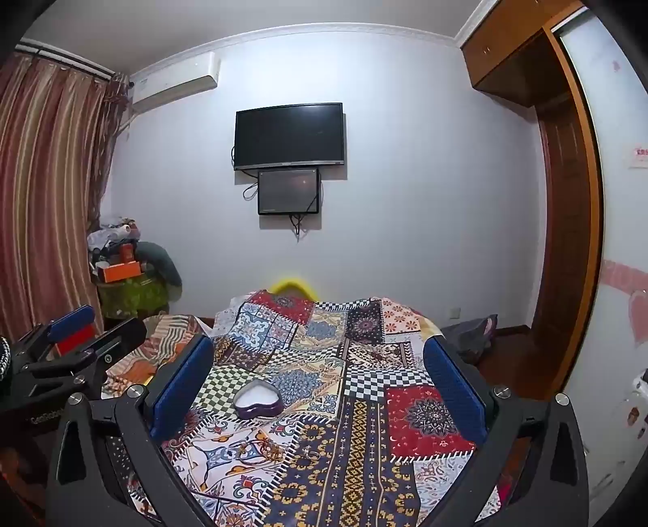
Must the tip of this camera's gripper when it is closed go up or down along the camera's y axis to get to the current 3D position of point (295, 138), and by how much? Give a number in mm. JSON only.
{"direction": "up", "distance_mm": 854}

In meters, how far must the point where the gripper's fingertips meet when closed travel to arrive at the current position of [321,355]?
0.55

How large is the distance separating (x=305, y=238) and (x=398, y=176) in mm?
738

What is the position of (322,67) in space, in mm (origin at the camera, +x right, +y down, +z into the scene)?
(44, -1425, 1364)

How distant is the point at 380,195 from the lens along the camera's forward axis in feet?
5.02

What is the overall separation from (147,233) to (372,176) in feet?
5.81

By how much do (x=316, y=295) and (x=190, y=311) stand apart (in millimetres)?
1017

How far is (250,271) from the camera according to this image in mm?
1699

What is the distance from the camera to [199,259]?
5.600ft

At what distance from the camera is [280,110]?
54.96 inches

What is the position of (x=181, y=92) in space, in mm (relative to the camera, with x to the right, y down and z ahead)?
(-1070, -1397, 1406)

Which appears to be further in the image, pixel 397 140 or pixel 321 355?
pixel 397 140

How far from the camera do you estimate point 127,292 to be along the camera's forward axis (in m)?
1.31

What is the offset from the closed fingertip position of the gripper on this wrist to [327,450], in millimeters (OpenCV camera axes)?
(16, 234, 172)

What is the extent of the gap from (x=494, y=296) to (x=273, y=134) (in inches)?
79.30

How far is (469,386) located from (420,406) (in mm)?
414

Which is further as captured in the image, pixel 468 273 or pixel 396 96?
pixel 468 273

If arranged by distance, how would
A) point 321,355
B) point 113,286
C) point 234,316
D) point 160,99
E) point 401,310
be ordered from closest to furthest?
point 321,355 → point 234,316 → point 401,310 → point 113,286 → point 160,99

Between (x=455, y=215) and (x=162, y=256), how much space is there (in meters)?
2.08

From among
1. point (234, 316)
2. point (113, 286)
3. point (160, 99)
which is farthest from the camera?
point (160, 99)

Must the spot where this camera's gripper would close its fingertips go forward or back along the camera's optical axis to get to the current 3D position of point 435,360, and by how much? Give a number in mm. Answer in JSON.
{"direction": "back", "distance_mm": 23}

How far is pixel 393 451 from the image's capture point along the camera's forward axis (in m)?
0.29

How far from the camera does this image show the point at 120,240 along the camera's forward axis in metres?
1.35

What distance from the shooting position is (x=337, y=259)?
163.8 centimetres

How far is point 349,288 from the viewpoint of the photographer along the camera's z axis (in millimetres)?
1673

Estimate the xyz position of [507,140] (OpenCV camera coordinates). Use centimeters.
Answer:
(150.6, -100.8, 134.2)

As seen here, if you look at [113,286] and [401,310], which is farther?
[113,286]
